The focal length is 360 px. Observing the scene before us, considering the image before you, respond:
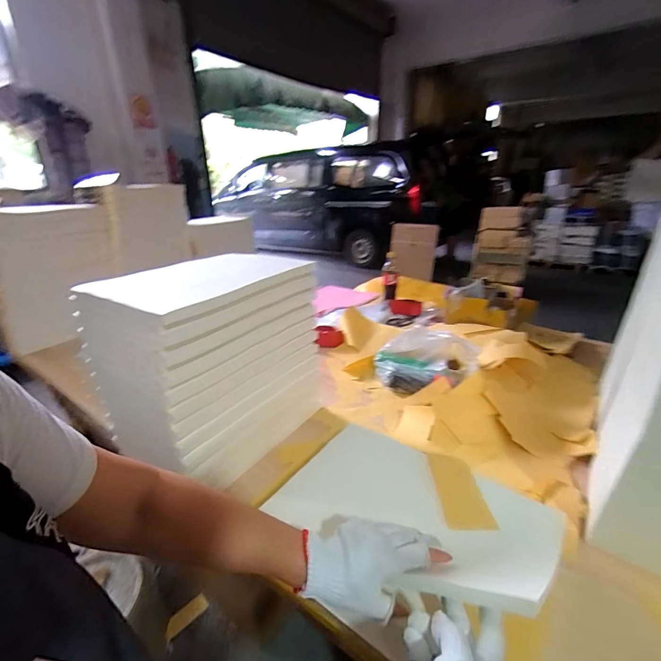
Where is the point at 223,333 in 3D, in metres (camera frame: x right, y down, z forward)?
(-0.182, 0.005, 0.609)

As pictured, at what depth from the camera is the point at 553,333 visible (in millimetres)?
1229

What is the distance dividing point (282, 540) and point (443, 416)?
50.0 centimetres

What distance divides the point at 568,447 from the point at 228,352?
709 millimetres

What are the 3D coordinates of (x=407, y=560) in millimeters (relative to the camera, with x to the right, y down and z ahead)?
(85, 255, 397)

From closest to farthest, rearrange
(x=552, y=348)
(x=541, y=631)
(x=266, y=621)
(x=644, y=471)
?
(x=541, y=631) → (x=644, y=471) → (x=552, y=348) → (x=266, y=621)

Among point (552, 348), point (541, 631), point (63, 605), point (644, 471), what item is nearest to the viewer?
point (63, 605)

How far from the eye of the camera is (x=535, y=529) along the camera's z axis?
0.474 meters

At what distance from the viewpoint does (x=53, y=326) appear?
1176mm

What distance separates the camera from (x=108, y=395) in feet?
2.264

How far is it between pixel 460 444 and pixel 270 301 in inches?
19.23

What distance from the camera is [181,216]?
1880 millimetres

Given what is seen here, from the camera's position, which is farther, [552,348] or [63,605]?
[552,348]

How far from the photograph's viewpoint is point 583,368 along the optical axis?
101.7cm

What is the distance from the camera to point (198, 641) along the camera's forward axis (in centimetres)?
113.9

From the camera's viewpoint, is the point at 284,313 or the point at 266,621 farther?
the point at 266,621

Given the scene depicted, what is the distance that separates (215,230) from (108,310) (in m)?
1.486

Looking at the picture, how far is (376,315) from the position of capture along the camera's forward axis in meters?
1.416

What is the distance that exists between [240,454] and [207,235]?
58.97 inches

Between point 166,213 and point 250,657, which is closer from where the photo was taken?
point 250,657

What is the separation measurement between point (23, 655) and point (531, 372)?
3.321 feet

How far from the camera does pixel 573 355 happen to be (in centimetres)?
105.7

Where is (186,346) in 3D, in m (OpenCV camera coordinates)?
(-0.221, 0.024, 0.553)
